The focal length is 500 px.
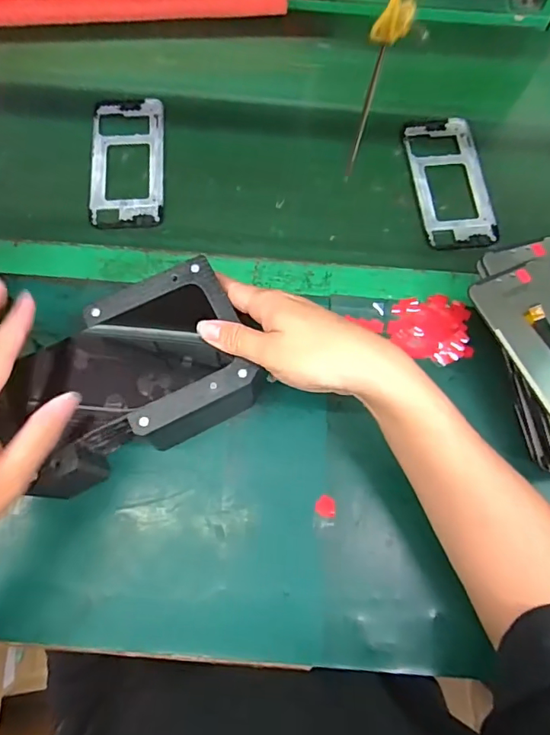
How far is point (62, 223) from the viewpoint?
19.72 inches

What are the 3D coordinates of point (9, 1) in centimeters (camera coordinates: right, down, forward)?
(-30.4, -41.9, 55.4)

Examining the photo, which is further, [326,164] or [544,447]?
[326,164]

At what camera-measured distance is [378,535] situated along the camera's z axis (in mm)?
424

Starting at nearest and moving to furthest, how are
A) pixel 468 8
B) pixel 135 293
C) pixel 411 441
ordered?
pixel 411 441 → pixel 135 293 → pixel 468 8

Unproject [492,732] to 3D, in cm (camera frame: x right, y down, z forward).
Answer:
(13.5, 22.7, 32.1)

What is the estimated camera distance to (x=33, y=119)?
1.916 ft

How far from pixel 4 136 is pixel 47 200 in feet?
0.412

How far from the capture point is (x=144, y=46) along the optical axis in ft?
1.815

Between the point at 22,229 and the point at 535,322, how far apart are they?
489mm

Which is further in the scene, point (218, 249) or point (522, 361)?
point (218, 249)

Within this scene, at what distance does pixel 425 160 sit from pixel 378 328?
0.211 metres

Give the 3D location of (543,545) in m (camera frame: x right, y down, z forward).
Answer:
(0.168, 0.111, 0.320)

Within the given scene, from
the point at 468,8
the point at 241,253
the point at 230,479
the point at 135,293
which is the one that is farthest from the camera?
the point at 468,8

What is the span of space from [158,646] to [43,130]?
555mm

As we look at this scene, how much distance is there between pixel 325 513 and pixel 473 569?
0.393 ft

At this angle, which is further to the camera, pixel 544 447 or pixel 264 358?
pixel 544 447

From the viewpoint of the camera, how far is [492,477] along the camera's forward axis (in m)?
0.319

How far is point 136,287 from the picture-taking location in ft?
1.260

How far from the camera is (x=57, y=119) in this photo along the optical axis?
59.2cm

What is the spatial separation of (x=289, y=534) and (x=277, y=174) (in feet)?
1.195

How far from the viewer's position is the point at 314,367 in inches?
12.95

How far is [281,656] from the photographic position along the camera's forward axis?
39.4 cm
